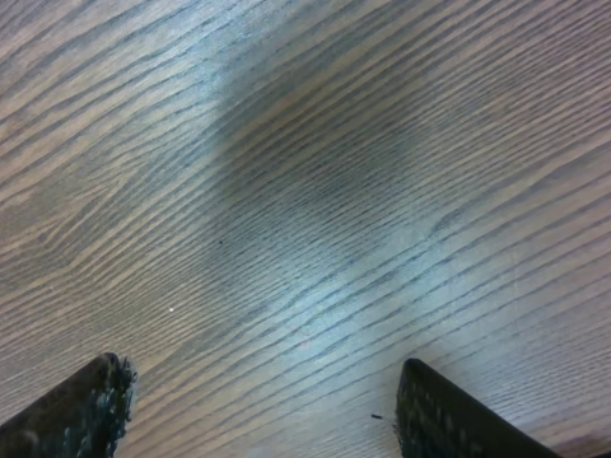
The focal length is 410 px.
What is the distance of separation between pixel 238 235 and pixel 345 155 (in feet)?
0.207

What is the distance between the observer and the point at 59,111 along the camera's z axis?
16.9 cm

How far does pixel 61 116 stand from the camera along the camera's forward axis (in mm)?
170

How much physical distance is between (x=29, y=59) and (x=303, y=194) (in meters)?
0.129

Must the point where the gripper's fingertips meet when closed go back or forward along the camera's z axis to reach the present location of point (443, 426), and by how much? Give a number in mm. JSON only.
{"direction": "back", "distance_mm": 20}

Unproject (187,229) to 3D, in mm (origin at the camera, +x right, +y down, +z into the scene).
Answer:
(-57, 0, 196)

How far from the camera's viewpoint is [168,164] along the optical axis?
0.182 metres

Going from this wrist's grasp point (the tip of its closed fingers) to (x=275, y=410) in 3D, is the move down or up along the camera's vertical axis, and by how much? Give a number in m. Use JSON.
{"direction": "down", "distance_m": 0.075}

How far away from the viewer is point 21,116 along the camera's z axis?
0.169m

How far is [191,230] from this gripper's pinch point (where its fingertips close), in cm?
11.7

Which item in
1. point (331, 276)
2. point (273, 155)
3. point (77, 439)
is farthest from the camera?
point (331, 276)

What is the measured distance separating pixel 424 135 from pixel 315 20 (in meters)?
0.066

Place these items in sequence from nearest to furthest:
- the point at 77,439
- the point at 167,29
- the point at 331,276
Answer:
the point at 77,439 → the point at 167,29 → the point at 331,276

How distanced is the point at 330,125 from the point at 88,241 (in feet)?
0.425

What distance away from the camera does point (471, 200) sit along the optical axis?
19.8 centimetres

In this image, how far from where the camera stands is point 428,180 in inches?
7.57

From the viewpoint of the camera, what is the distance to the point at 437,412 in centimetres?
7.7

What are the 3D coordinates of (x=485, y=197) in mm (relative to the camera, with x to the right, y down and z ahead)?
(82, -14, 197)

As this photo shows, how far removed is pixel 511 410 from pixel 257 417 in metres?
0.152

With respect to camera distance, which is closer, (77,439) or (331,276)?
(77,439)

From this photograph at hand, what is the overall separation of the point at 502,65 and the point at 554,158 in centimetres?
5.0

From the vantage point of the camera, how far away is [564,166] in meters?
0.193

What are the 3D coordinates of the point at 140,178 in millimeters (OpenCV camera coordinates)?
(-76, -23, 184)

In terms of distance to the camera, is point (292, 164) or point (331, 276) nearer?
point (292, 164)

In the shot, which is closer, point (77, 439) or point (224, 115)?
point (77, 439)

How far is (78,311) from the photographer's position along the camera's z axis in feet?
0.696

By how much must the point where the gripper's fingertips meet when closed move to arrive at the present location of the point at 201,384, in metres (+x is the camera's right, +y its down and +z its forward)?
(-0.052, 0.057, 0.143)
